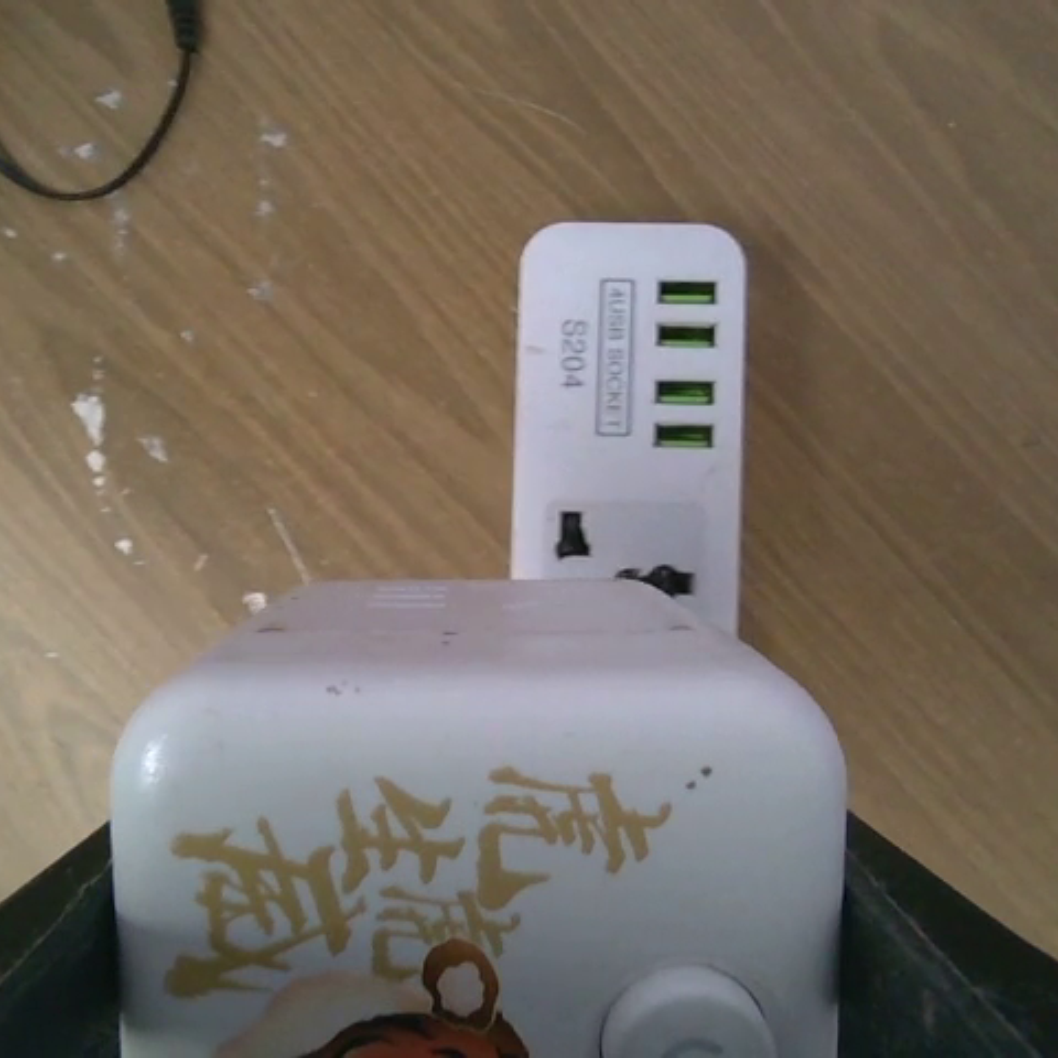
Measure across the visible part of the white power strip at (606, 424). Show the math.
Real span ≈ 4.8 cm
Edges: (517, 422), (742, 429)
Span in pixels = sqrt((742 - 517)^2 + (429 - 422)^2) = 225 px
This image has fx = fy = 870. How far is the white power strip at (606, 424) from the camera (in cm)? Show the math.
Depth = focal length * real span / span in pixels = 870 * 4.8 / 225 = 18.6 cm
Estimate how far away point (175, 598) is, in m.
0.22
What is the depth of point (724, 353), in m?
0.18
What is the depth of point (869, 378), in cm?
21.1
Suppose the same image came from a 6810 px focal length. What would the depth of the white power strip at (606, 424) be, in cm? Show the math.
Depth = focal length * real span / span in pixels = 6810 * 4.8 / 225 = 145.3 cm
